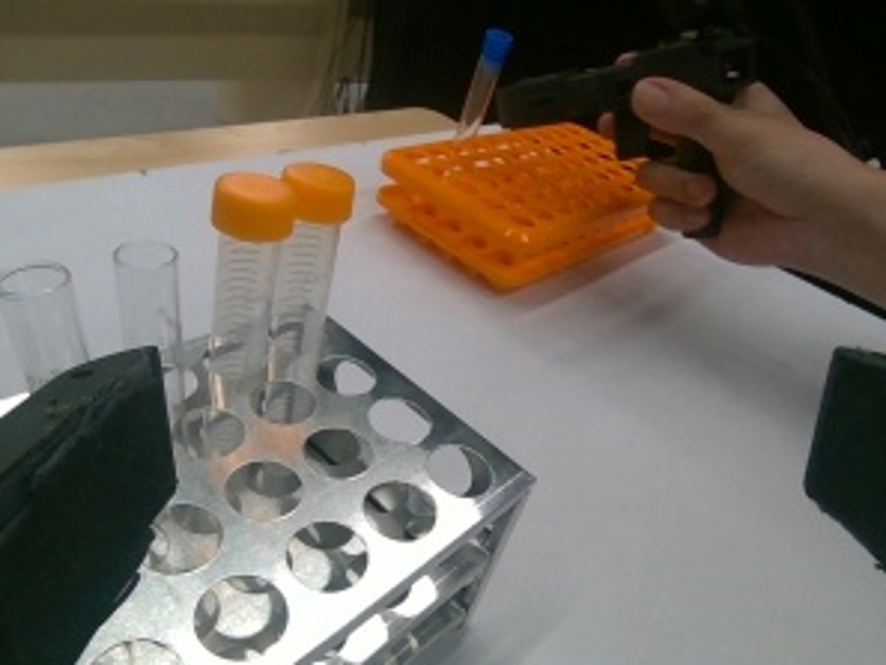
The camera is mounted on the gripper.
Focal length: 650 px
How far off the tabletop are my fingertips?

137 millimetres

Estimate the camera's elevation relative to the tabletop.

204 millimetres

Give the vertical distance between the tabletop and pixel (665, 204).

75 millimetres

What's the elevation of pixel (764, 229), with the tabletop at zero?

82 millimetres

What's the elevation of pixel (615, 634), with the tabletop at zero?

0 millimetres

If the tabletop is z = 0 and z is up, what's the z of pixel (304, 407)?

75 millimetres

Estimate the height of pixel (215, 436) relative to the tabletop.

76 millimetres

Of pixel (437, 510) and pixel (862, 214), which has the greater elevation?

pixel (862, 214)

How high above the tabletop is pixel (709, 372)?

0 millimetres

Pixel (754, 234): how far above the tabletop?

77 millimetres

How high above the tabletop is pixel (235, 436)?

75 millimetres

